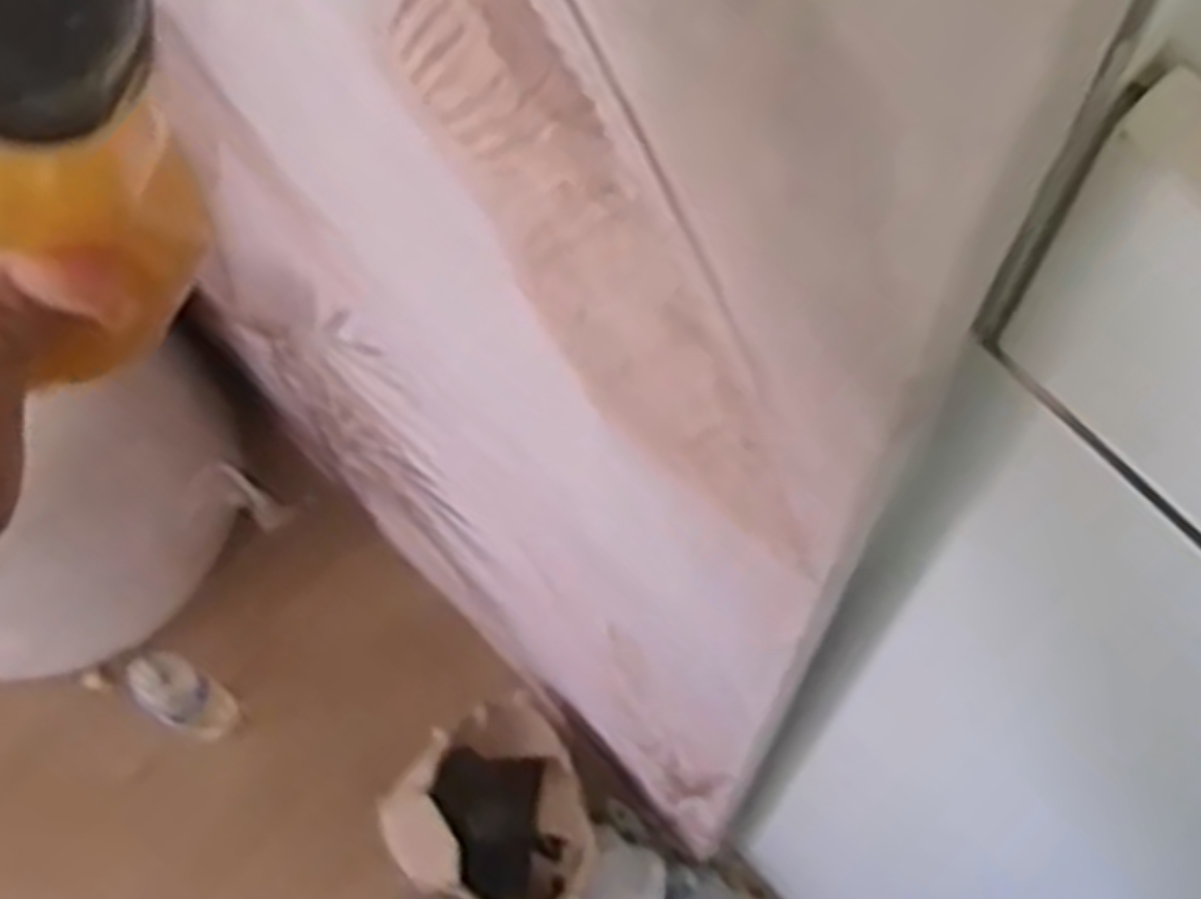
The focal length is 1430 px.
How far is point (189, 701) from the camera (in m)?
1.442
